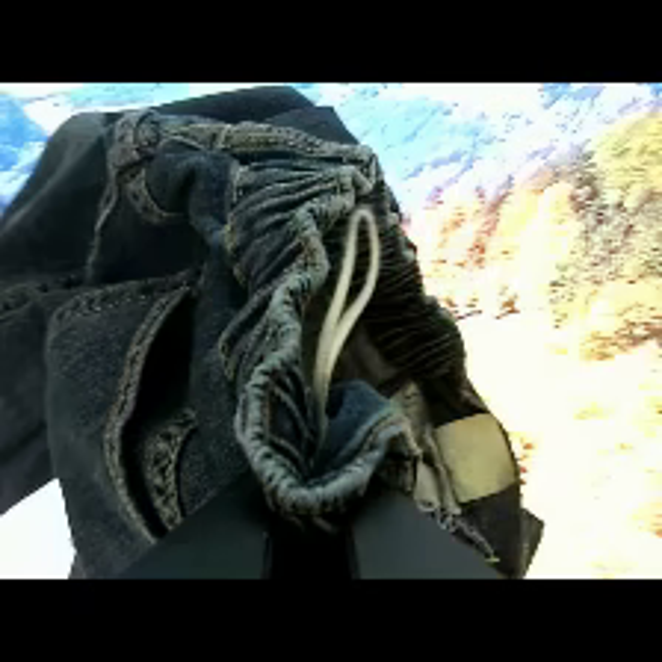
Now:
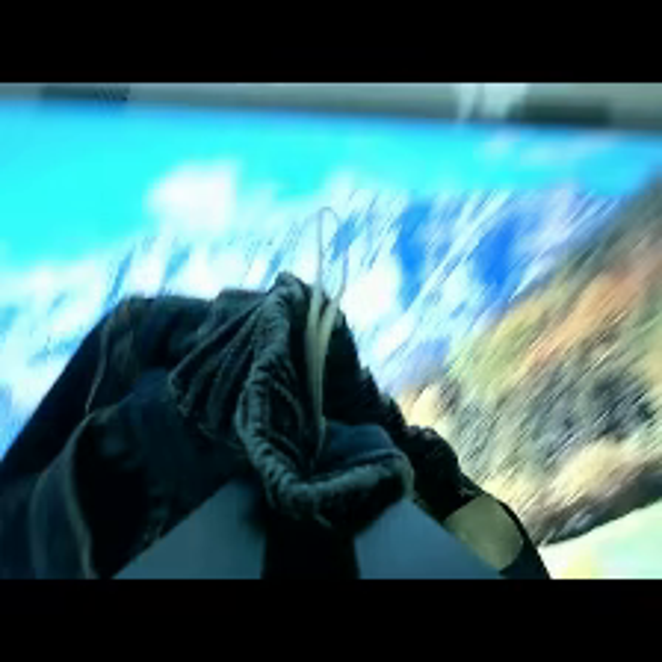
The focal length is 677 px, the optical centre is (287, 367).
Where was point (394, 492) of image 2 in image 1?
on the gripper
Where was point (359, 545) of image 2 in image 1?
on the gripper
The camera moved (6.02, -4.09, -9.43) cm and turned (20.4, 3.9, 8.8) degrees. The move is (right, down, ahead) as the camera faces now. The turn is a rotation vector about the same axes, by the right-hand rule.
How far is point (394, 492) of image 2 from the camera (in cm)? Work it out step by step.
In image 1: it moves with the camera, so can't triangulate
Depth by eye ≈ 12.8 cm
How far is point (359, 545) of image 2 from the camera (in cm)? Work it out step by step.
In image 1: it moves with the camera, so can't triangulate
Depth by eye ≈ 11.2 cm
